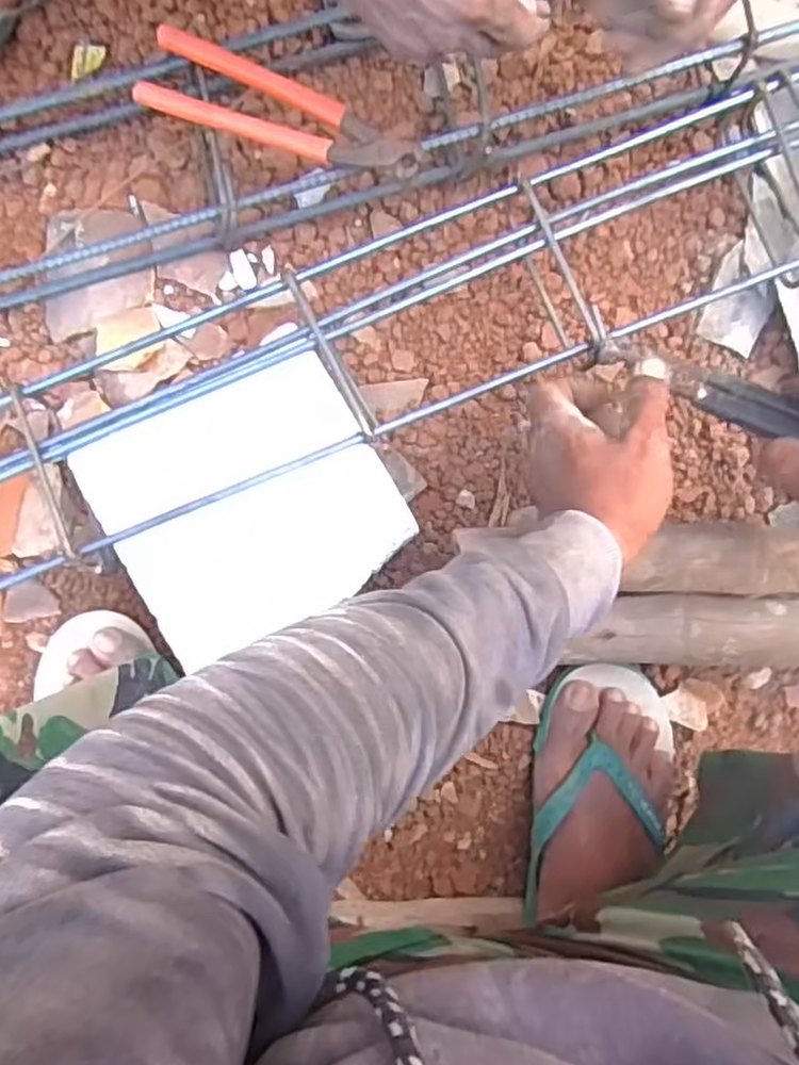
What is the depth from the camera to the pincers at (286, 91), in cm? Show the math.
Edges: (158, 45), (422, 151)
Physical size across the view ≈ 21.8 cm
Size in pixels = √((422 − 158)² + (151 − 45)²) = 284 px
Focal length ≈ 740 px
Depth = focal length × physical size ÷ size in pixels = 740 × 21.8 ÷ 284 = 56.8 cm
